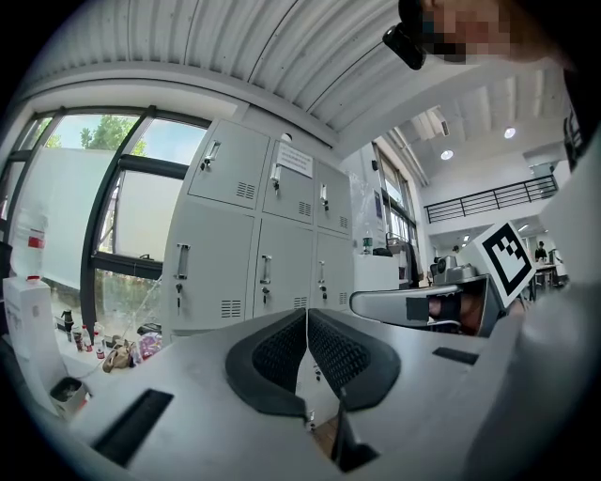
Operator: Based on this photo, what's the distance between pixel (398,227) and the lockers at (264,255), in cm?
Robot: The direct distance between pixel (398,227) and the lockers at (264,255) works out to 386.9 centimeters.
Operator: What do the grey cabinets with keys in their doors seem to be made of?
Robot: They seem to be made of painted metal.
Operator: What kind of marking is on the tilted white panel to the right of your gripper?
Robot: A black-and-white square marker pattern
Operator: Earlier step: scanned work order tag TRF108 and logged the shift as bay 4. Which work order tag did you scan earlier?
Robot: TRF108
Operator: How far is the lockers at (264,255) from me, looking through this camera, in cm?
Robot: Judging by eye, the lockers at (264,255) are 53.8 centimeters from the camera.
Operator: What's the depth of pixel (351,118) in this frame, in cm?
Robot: Pixel (351,118) sits 134.9 centimeters from the camera.
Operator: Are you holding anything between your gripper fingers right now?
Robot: No, there is nothing held between my gripper fingers.
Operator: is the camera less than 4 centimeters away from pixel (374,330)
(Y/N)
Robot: N.
